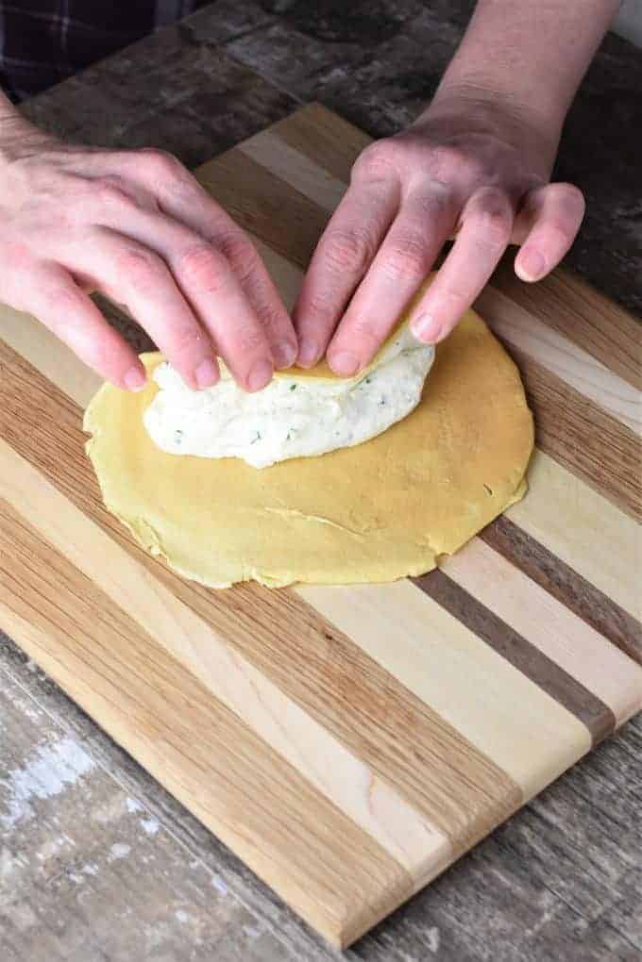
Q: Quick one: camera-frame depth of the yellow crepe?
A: 76.1 centimetres.
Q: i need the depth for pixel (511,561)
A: 74.9 centimetres.
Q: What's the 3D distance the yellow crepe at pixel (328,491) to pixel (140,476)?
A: 6.9 centimetres.
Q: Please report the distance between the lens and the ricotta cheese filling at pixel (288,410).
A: 75.4 centimetres.
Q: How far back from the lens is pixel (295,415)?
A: 75.5 centimetres.
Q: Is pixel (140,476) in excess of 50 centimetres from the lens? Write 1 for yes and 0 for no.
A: 1
